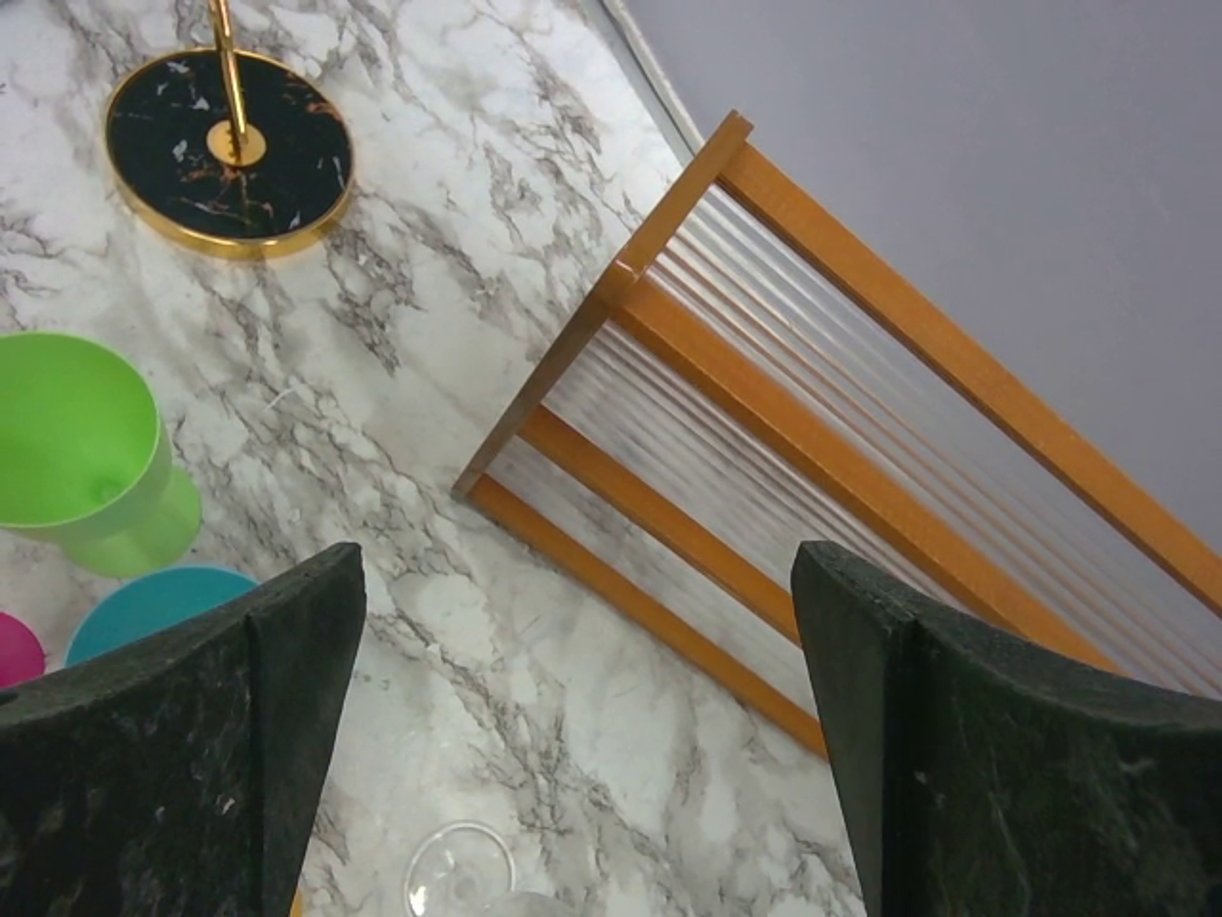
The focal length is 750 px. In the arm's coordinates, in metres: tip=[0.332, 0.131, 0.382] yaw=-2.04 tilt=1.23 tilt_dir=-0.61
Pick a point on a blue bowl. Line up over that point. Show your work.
Blue bowl: pixel (167, 597)
Going straight down, the gripper lands at: (384, 662)
Offset right in the image ≈ -0.103 m
Offset up in the image ≈ 0.015 m
Image right, in the arm's axes = (cos(yaw), sin(yaw)) = (cos(-2.04), sin(-2.04)) = (-0.452, -0.892)
Image up, in the arm's axes = (-sin(yaw), cos(yaw)) = (0.892, -0.452)
Move = offset right * image right + offset up * image up = -0.103 * (-0.452, -0.892) + 0.015 * (0.892, -0.452) = (0.060, 0.085) m
Target = tip + move = (0.332, 0.131) + (0.060, 0.085) = (0.392, 0.216) m
Length of the move = sqrt(0.060^2 + 0.085^2) = 0.104 m
Lined up already (within 0.02 m)? 0.104 >= 0.02, so no
